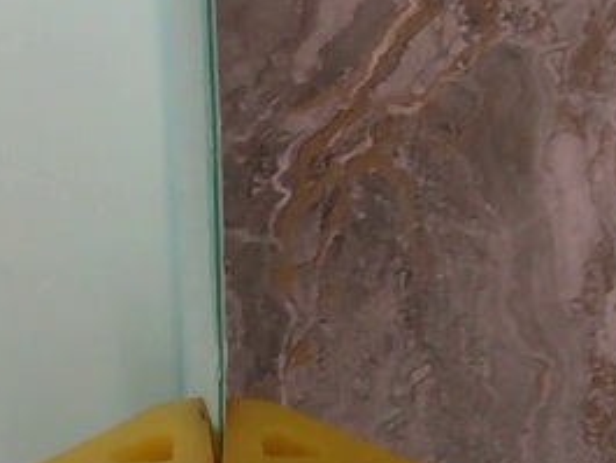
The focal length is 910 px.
[INFO] greater camera distance (the surface at (x=219, y=98), the surface at (x=514, y=96)): surface at (x=514, y=96)
[INFO] d(the surface at (x=514, y=96), the surface at (x=94, y=59)) (millimetres): 114
[INFO] line length the surface at (x=489, y=24) to the surface at (x=73, y=59) (millimetres): 112
